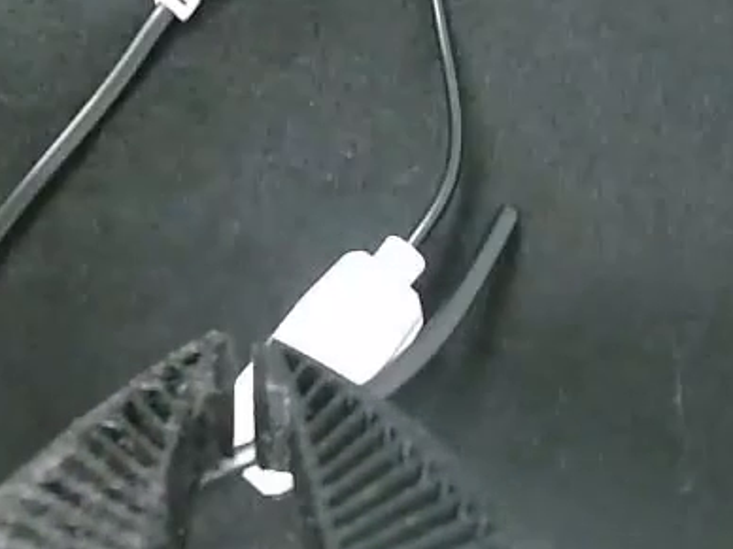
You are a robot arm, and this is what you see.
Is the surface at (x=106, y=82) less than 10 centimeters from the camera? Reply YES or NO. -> NO
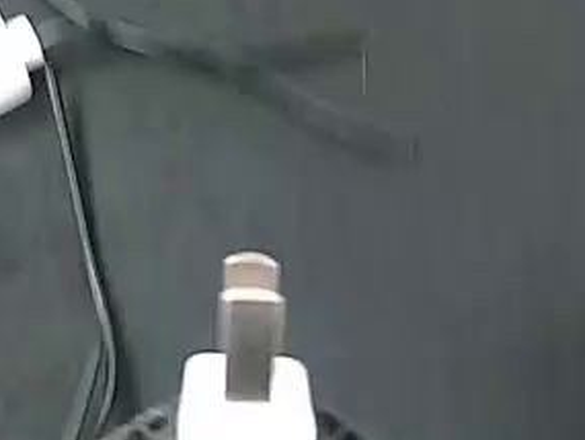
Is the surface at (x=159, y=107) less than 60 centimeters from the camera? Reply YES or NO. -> YES
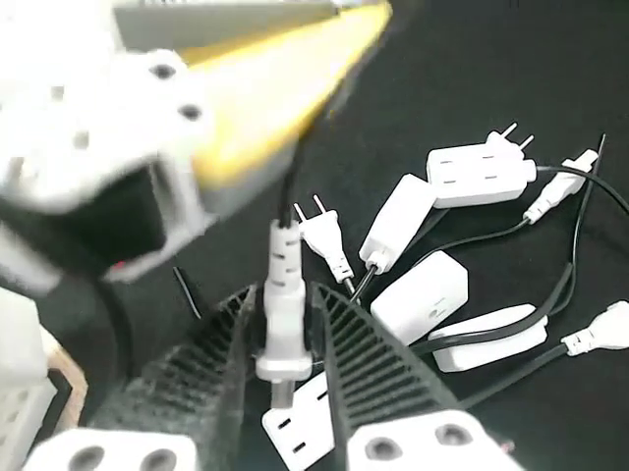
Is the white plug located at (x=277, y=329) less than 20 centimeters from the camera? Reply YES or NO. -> YES
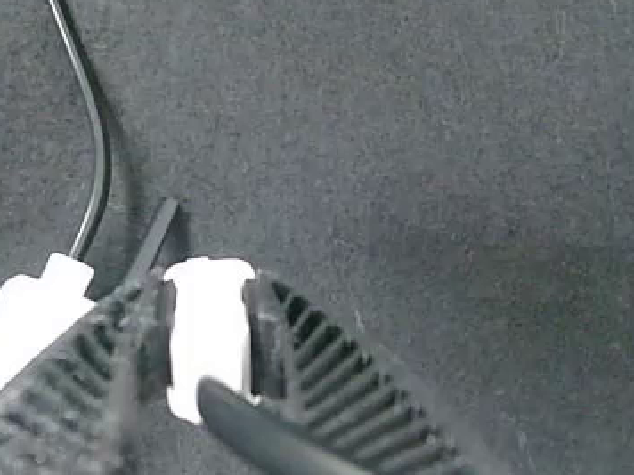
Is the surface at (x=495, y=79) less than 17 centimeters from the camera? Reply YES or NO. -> NO
